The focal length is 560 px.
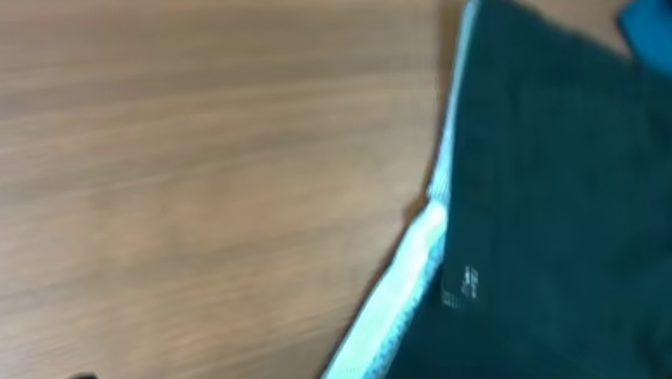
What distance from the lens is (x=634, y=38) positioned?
19.50 inches

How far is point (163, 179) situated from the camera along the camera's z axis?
1.038 ft

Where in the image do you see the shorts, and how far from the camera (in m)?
(643, 241), 0.425 m

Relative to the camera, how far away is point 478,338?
0.35 meters

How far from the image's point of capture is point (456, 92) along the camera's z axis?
39.8cm

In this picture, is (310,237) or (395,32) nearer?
(310,237)

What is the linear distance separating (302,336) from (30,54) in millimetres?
209

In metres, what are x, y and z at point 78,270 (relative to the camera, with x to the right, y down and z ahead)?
(-0.126, 0.041, 0.289)

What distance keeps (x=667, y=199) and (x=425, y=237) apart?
235mm

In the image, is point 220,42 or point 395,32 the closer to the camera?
point 220,42

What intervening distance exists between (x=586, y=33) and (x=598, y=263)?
8.24 inches

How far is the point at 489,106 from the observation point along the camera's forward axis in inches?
16.05

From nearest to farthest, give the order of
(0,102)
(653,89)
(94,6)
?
(0,102) → (94,6) → (653,89)

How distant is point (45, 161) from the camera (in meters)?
0.30

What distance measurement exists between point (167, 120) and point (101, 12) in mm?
72

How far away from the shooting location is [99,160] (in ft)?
1.01

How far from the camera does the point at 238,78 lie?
350 millimetres

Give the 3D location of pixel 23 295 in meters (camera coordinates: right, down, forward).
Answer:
(-0.147, 0.050, 0.278)
